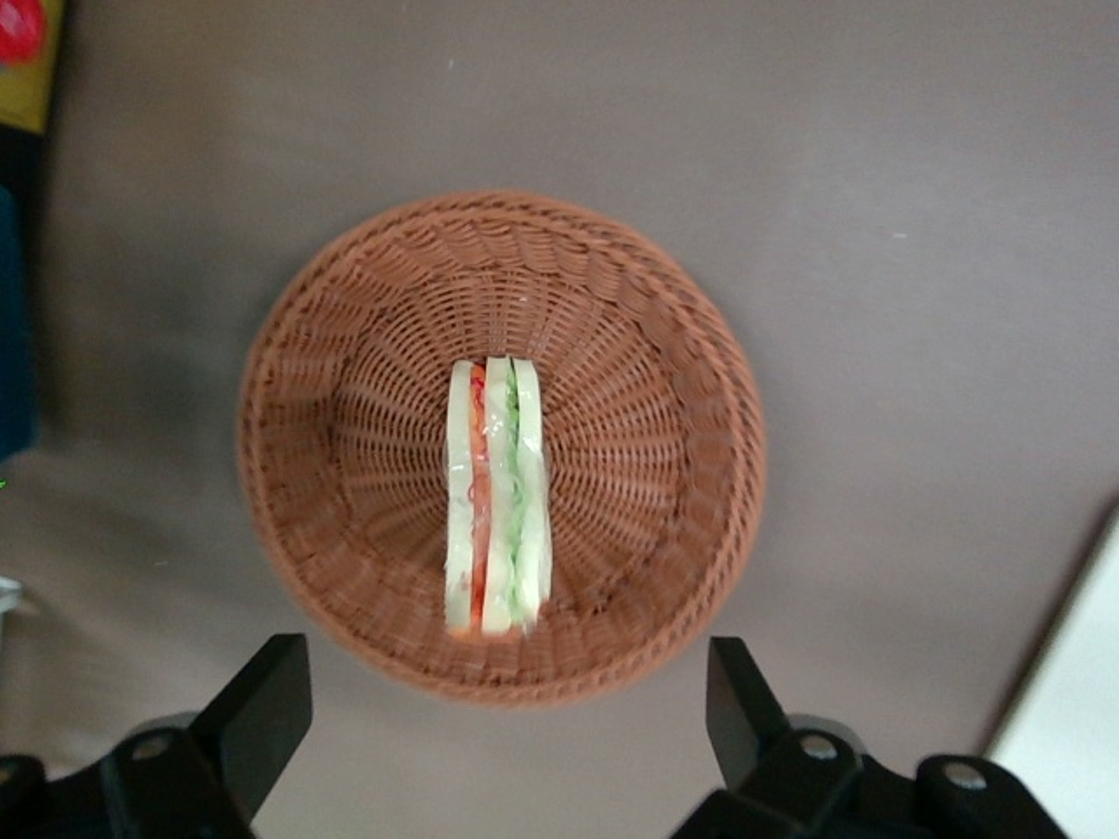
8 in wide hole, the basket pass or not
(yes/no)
No
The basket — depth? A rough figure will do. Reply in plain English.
16 in from the camera.
